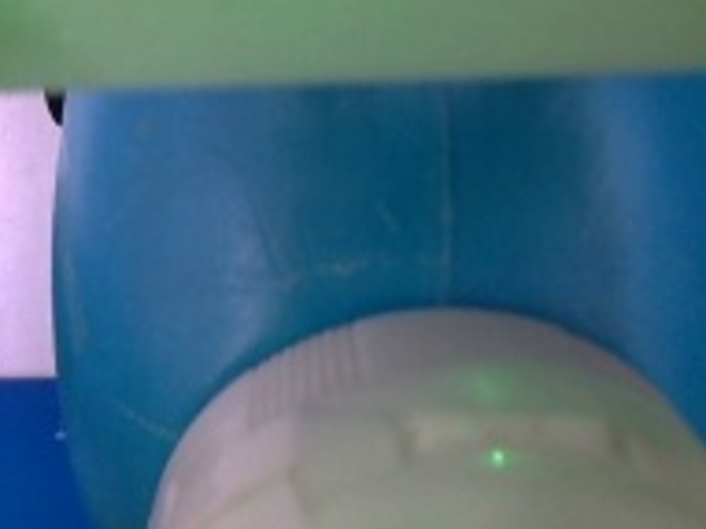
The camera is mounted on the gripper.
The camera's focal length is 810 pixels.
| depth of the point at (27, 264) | 11 inches |
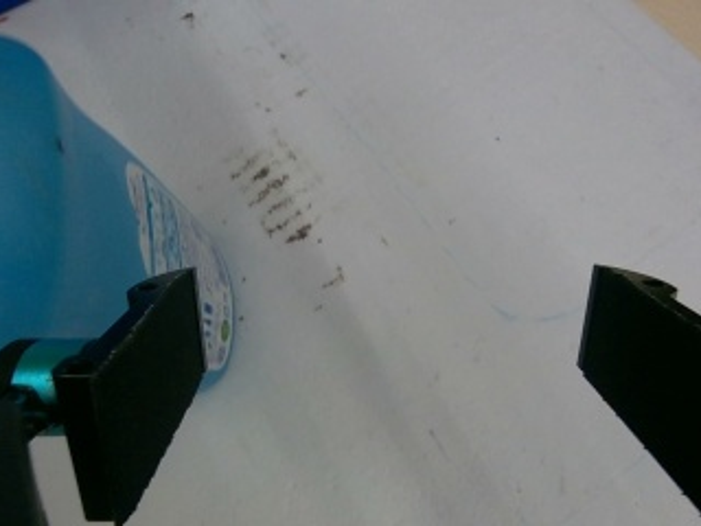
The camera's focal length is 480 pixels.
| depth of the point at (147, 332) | 3 inches |
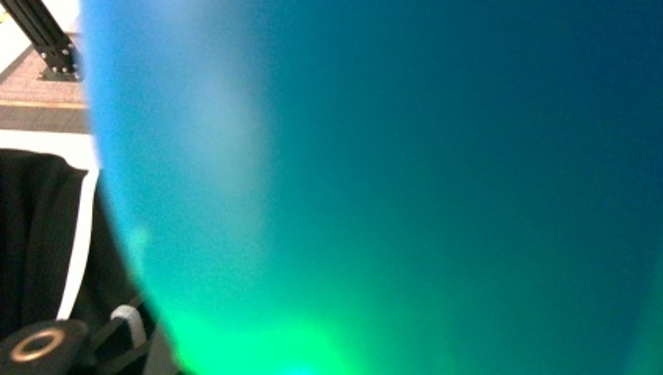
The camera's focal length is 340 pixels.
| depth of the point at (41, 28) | 62 inches |
